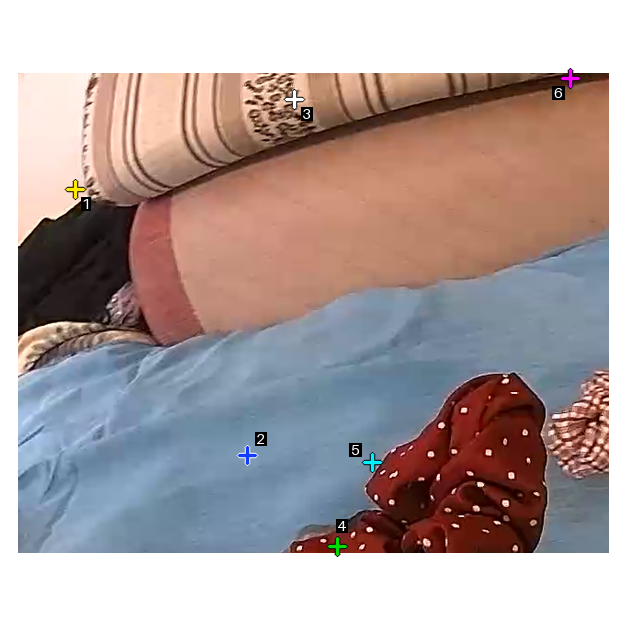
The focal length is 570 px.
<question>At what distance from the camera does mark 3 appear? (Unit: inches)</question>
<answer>About 21.4 inches.</answer>
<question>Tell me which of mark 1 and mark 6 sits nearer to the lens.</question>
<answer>Mark 6.</answer>
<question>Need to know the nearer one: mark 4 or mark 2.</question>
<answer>Mark 4.</answer>
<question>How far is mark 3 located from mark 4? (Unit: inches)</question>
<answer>About 19.4 inches.</answer>
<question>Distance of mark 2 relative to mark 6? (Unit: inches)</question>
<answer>About 18.9 inches.</answer>
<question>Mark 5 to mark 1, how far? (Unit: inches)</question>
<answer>About 34.5 inches.</answer>
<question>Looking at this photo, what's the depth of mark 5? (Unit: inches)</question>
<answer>About 13.0 inches.</answer>
